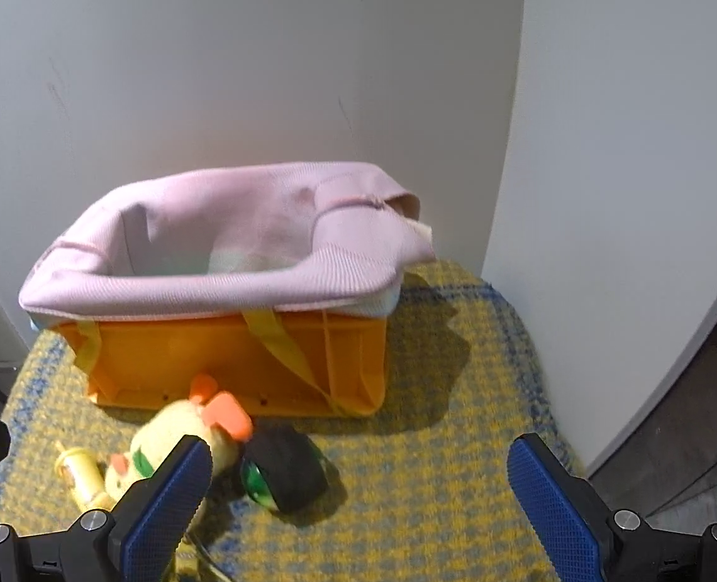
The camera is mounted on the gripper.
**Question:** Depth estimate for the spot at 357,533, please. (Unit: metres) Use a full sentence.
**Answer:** The camera sees the spot at 357,533 at a depth of 0.233 m.

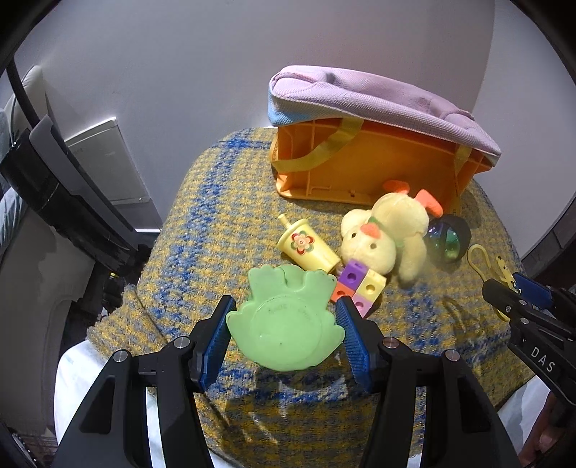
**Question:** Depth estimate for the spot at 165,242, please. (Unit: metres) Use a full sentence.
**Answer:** The camera sees the spot at 165,242 at a depth of 0.235 m.

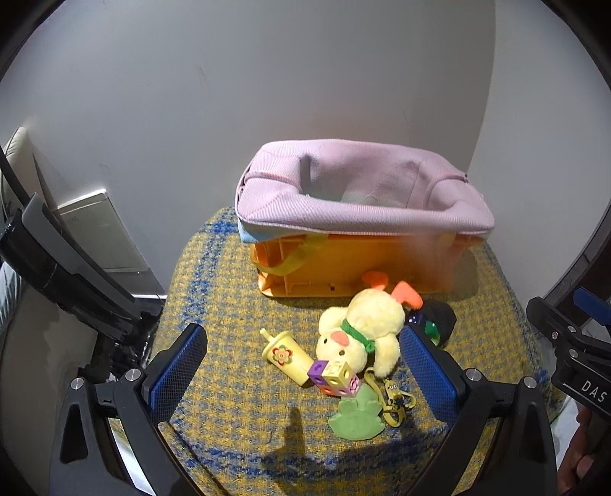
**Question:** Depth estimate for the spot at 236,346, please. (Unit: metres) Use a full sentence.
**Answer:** The camera sees the spot at 236,346 at a depth of 0.260 m.

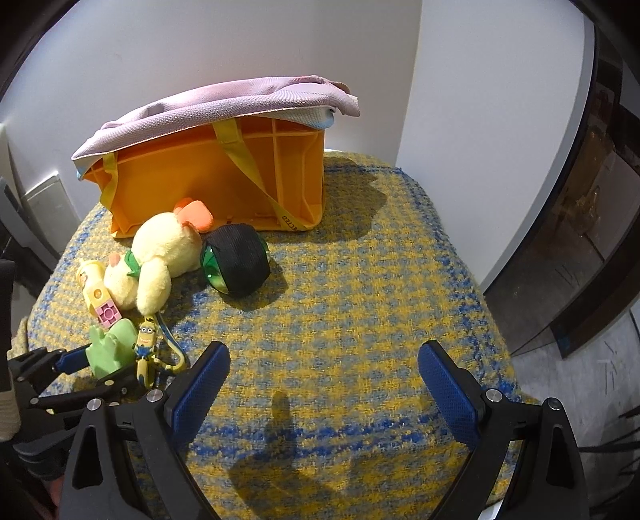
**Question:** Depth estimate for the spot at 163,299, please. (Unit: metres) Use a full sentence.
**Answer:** The camera sees the spot at 163,299 at a depth of 0.172 m.

